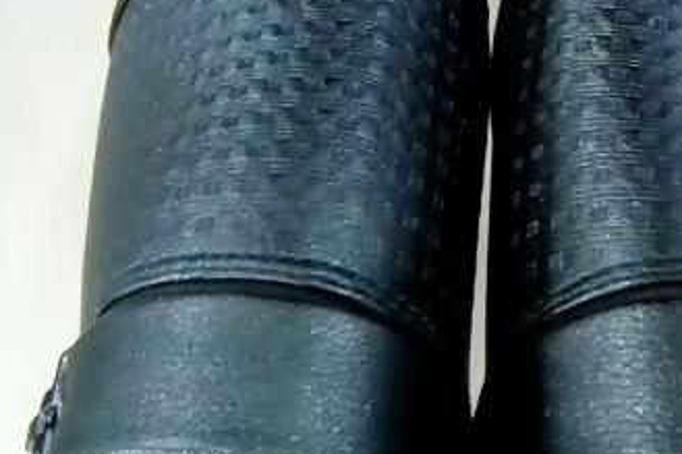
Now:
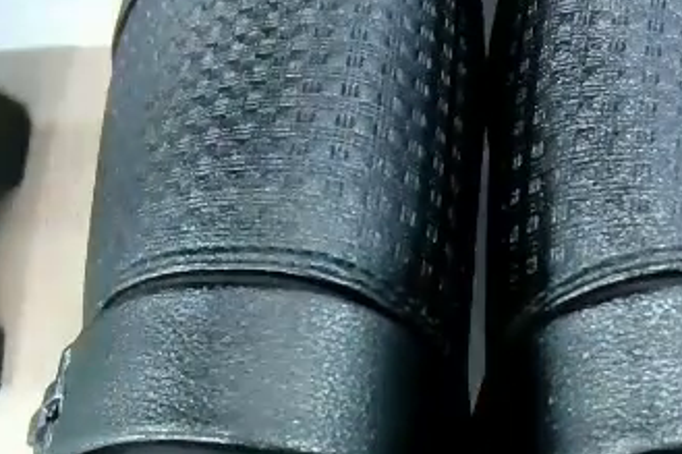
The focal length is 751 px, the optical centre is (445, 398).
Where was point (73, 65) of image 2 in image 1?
out of view
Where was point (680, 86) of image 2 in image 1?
moved
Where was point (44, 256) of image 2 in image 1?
out of view
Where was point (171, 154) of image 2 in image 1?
moved
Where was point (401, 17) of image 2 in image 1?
moved
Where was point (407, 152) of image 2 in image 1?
moved
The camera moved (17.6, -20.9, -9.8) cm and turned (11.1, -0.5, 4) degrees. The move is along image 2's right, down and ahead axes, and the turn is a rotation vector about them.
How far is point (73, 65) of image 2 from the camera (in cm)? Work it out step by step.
In image 1: out of view, so can't triangulate
Depth: about 35.5 cm
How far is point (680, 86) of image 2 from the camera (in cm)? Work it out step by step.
In image 1: it moved, so can't triangulate
Depth: about 10.2 cm
